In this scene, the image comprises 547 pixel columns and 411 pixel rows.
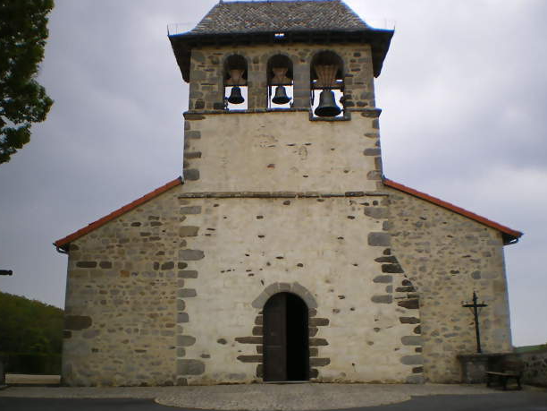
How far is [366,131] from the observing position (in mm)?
12826

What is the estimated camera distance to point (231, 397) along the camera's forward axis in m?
9.24

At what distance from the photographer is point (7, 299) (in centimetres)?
2699

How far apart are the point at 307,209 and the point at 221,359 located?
3701mm

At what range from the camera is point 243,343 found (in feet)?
38.0

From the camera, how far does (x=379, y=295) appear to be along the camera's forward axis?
11866 mm

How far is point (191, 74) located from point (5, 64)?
4840 mm

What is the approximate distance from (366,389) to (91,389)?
5.40 m

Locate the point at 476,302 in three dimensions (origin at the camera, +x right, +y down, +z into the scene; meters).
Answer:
(4.46, 2.12, 12.06)

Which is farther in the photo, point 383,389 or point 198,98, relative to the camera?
point 198,98

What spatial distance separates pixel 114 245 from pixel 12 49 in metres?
4.60

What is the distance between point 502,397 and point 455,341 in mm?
2701

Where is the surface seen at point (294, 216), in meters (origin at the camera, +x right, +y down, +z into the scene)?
(0.47, 0.24, 12.29)

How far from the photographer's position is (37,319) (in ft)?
89.7

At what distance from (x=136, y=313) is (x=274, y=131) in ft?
16.8

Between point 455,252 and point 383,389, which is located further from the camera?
point 455,252

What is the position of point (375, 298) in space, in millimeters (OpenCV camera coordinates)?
(2202, 1999, 11844)

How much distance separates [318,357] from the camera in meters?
11.5

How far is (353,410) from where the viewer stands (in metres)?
7.72

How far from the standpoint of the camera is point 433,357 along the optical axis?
11.9m
